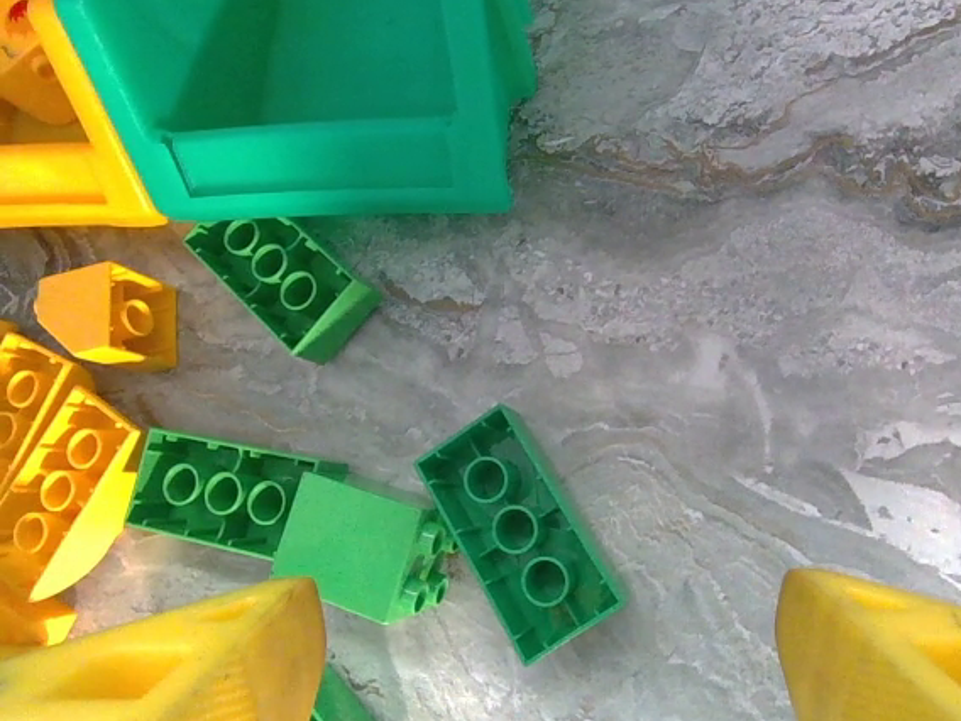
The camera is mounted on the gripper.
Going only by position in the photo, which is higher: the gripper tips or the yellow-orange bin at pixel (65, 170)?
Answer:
The yellow-orange bin at pixel (65, 170)
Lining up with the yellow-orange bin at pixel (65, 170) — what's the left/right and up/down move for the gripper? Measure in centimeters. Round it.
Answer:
Left 16 cm, up 4 cm
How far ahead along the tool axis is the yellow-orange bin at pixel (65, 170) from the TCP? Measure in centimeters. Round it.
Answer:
15 cm
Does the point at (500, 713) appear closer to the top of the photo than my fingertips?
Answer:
No
